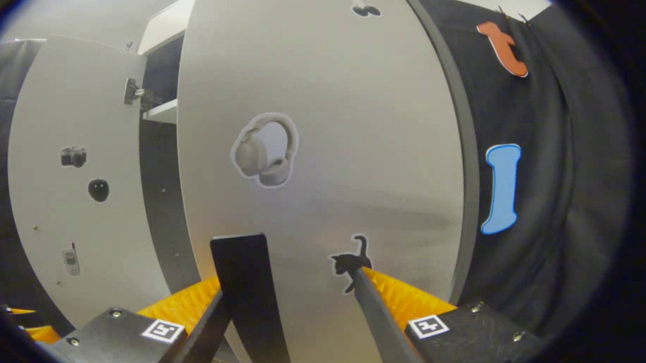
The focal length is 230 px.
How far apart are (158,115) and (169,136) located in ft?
0.248

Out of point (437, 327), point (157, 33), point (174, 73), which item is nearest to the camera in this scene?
point (437, 327)

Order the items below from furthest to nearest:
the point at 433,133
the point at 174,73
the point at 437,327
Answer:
the point at 174,73, the point at 433,133, the point at 437,327

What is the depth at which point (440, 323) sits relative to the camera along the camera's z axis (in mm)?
68

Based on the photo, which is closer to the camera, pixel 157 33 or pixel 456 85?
pixel 456 85

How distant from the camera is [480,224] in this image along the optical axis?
0.583m

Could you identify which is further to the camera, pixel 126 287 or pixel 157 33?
pixel 157 33

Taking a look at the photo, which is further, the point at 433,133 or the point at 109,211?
the point at 109,211

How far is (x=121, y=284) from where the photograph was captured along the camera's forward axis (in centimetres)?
22.0

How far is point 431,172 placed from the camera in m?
0.197

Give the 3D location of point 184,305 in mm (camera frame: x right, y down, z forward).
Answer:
(-70, 76, 86)

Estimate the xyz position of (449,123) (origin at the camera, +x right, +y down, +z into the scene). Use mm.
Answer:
(133, -67, 203)

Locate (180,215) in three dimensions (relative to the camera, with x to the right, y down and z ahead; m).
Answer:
(-0.300, 0.085, 0.408)

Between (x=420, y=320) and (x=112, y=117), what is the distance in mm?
464

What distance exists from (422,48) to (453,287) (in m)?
0.324

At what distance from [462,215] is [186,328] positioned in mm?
262

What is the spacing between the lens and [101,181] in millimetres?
222

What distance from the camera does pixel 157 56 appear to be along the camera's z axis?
30.9 cm

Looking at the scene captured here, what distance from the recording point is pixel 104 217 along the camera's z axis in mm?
221

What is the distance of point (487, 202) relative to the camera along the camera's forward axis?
56.5 centimetres

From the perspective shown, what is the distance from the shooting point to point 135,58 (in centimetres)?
26.3

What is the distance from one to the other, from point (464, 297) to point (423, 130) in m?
0.798

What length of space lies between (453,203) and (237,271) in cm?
21.0
